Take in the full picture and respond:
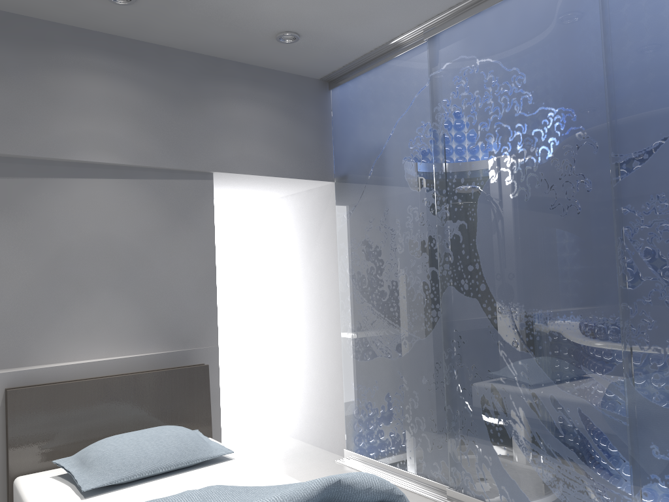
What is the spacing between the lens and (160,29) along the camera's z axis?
3296mm

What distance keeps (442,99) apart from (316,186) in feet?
4.57

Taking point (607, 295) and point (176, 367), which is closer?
point (607, 295)

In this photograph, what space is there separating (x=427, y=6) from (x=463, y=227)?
48.0 inches

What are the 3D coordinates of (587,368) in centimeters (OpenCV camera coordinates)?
(114, 53, 261)

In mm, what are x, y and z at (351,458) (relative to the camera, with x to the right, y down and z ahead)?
(117, 1461, 4081)

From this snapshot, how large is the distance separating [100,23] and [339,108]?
166cm

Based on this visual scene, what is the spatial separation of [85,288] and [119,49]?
1.39 meters

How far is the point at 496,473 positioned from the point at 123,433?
6.23 feet

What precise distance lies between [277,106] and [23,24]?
157cm

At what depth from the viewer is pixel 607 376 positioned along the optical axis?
2.53m

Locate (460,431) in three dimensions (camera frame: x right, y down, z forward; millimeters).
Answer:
(702, 1000, 3219)

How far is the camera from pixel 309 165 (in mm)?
4128

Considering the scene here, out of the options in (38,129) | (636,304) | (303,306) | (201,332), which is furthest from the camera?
(303,306)

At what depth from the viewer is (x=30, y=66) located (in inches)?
121

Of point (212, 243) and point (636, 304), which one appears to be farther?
point (212, 243)

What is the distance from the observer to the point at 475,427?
3131 mm

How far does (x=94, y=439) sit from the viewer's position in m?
2.97

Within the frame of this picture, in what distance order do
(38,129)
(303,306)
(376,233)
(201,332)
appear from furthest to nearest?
1. (303,306)
2. (376,233)
3. (201,332)
4. (38,129)

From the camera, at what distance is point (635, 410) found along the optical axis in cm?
241

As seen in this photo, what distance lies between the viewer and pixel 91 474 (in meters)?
2.50

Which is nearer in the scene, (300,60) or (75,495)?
(75,495)

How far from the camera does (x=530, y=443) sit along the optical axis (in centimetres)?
285
